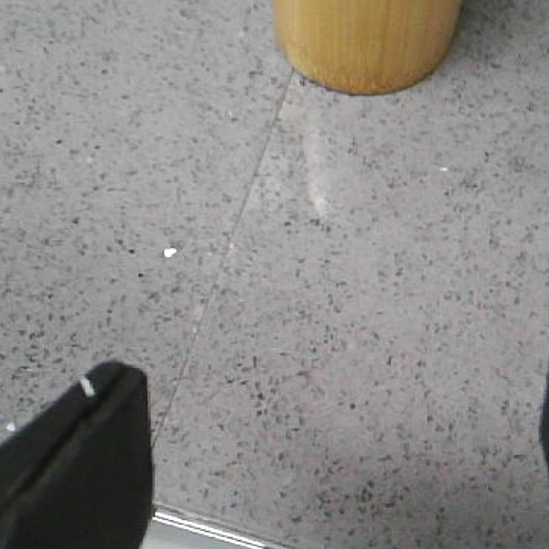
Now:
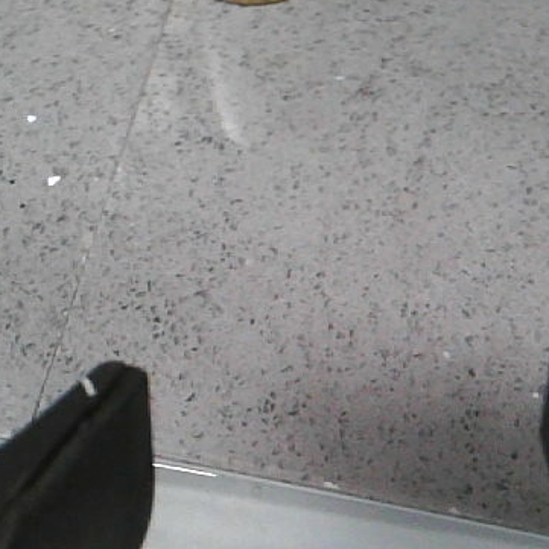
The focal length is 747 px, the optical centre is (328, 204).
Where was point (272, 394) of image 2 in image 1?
[370, 483]
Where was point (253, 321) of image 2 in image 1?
[353, 406]
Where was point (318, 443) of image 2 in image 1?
[415, 538]
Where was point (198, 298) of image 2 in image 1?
[301, 378]
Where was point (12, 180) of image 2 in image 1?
[132, 249]
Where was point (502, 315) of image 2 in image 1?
out of view
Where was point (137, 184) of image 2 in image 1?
[247, 261]
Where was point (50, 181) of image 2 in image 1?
[167, 253]
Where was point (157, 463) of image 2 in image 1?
[255, 543]
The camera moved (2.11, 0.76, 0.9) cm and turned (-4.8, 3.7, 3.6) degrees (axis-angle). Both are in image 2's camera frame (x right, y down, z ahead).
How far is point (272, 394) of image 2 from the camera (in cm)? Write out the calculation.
Match in image 1: (370, 483)
Lens distortion: small
Without the rotation = (370, 483) rotated by (4.8, -3.7, -3.6) degrees = (336, 412)
Parallax in x = 336 - 272 = 64 px
Pixels from centre = 336 - 328 = 8 px
Depth = (focal length * move right - pixels from centre * move ahead) / parallax = (747 * 2.11 - 8 * 0.9) / 64 = (1576.17 - 7.2) / 64 = 1568.97 / 64 = 24.5 cm
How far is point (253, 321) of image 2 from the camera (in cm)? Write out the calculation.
Match in image 1: (353, 406)
Lens distortion: small
Without the rotation = (353, 406) rotated by (4.8, -3.7, -3.6) degrees = (315, 340)
Parallax in x = 315 - 253 = 62 px
Pixels from centre = 315 - 328 = -13 px
Depth = (focal length * move right - pixels from centre * move ahead) / parallax = (747 * 2.11 - (-13) * 0.9) / 62 = (1576.17 - (-11.7)) / 62 = 1587.87 / 62 = 25.6 cm
